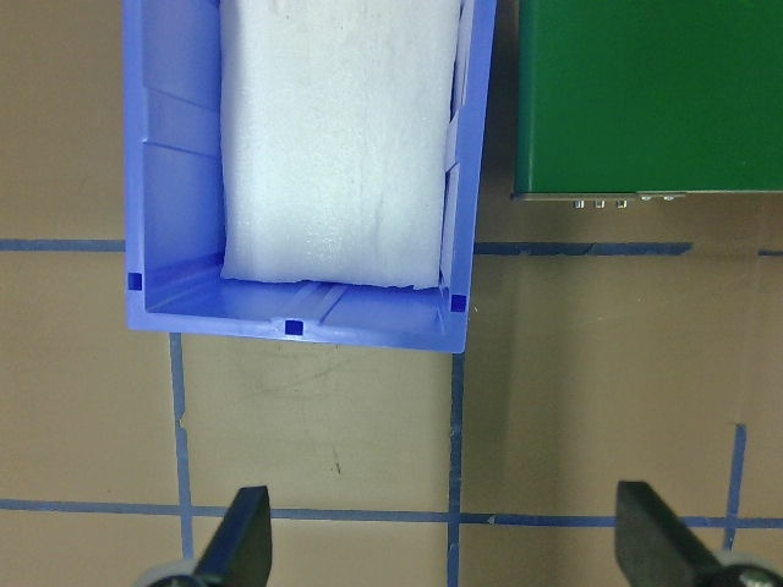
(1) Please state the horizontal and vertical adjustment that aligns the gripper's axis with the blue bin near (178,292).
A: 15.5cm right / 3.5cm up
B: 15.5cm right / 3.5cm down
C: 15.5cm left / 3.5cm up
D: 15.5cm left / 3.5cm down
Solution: C
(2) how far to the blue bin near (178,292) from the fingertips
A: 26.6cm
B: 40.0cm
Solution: A
